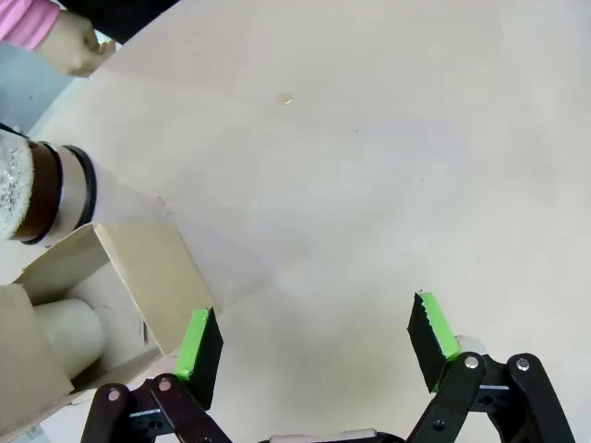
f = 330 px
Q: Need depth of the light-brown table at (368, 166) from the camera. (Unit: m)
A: 0.237
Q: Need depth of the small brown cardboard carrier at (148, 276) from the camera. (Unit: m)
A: 0.181
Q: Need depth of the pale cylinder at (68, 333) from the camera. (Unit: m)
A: 0.210
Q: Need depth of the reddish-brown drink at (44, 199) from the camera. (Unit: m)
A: 0.213
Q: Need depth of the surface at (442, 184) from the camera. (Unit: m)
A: 0.228
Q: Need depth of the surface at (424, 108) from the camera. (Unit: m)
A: 0.232
